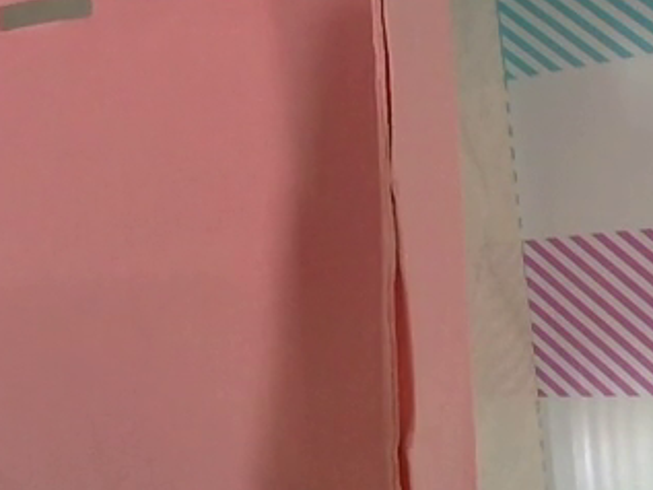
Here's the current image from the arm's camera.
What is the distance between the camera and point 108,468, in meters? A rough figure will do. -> 0.14 m.
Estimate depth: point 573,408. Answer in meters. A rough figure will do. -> 0.43 m.
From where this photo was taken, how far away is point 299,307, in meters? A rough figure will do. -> 0.13 m.
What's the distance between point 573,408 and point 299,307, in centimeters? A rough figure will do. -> 33 cm.
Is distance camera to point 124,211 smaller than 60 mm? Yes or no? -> No.
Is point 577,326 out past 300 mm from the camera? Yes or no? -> Yes.
